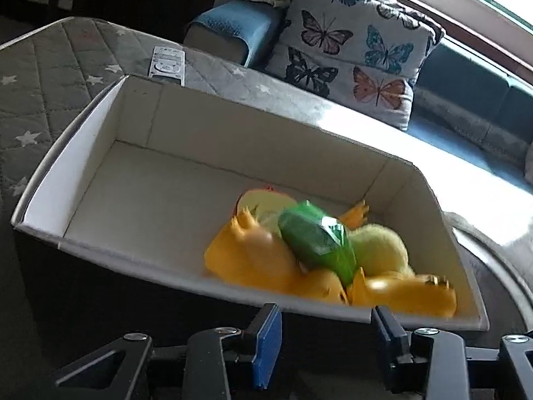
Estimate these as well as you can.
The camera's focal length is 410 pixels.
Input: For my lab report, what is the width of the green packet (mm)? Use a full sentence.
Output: The green packet measures 33 mm across.
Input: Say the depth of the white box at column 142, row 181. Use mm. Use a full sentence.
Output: The estimated depth of the white box at column 142, row 181 from the camera is 305 mm.
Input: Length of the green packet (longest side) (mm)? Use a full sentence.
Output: A ruler laid along the green packet would read about 55 mm.
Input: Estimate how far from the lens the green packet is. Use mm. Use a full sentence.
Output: Measured from the camera, the green packet is 235 mm away.
